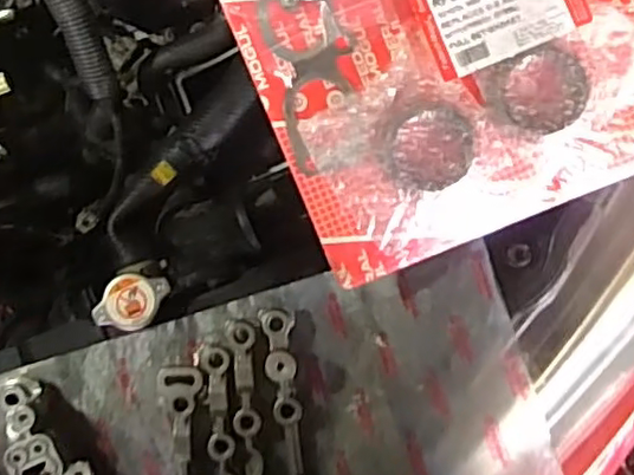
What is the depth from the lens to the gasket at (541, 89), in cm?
46.4
